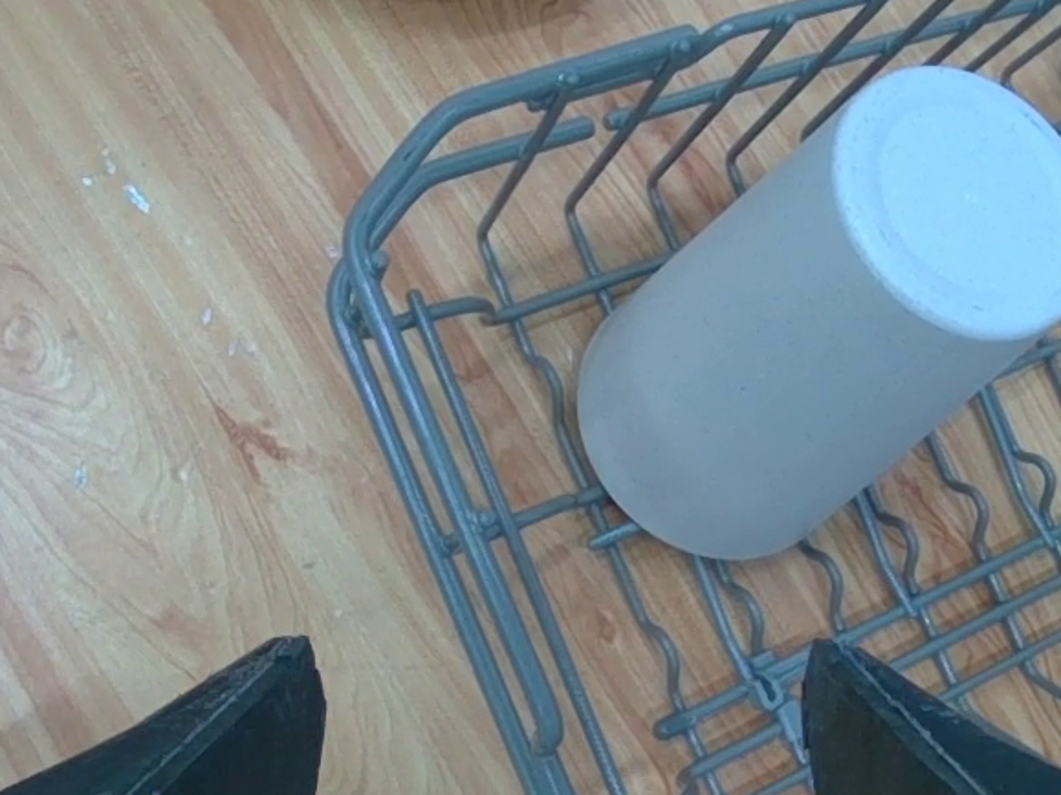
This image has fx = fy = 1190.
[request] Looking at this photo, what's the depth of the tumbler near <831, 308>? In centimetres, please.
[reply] ~24cm
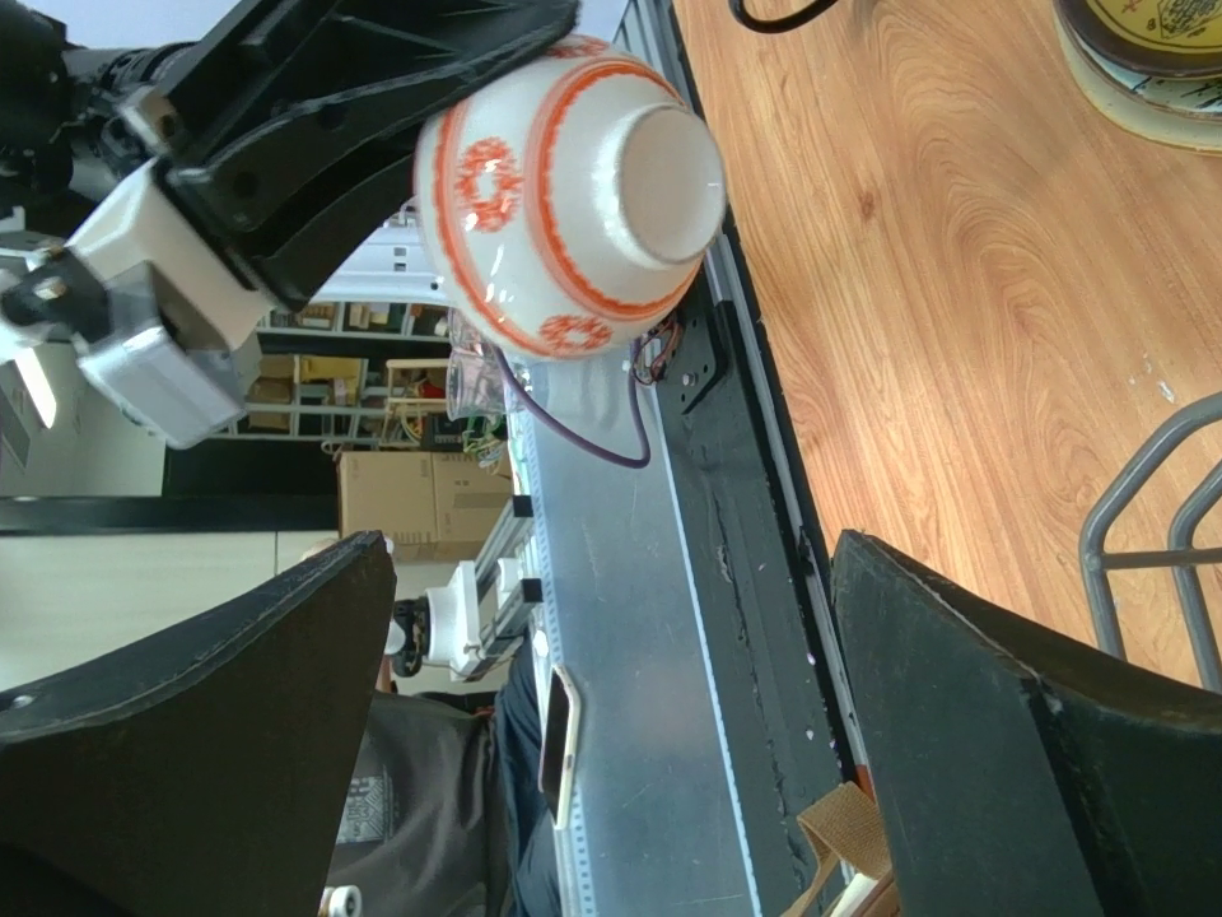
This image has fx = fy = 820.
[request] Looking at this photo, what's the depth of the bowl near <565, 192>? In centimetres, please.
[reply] ~24cm
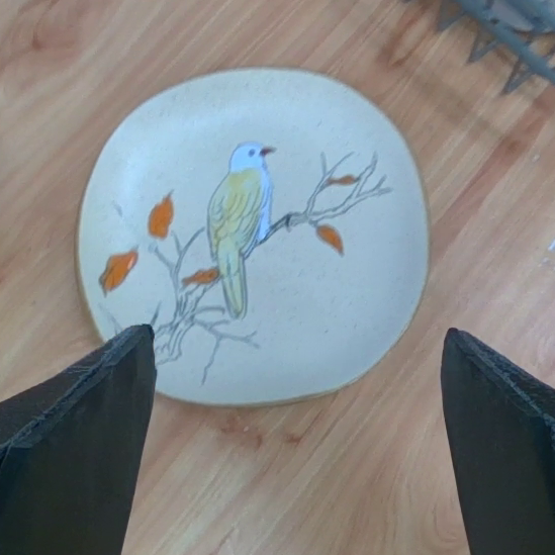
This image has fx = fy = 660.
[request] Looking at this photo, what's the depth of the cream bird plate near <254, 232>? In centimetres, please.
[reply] ~38cm
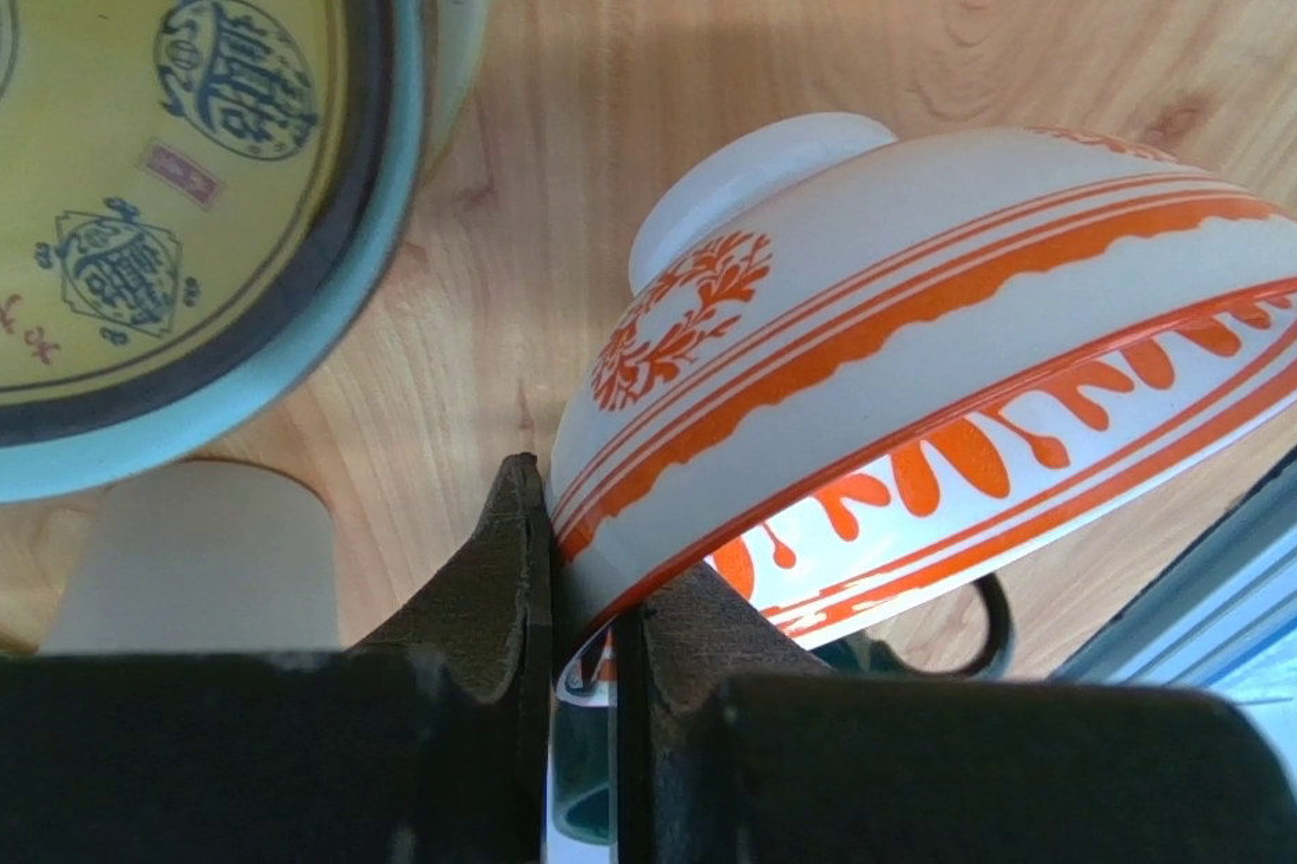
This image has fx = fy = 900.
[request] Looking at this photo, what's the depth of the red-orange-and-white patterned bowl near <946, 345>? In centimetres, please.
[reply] ~8cm
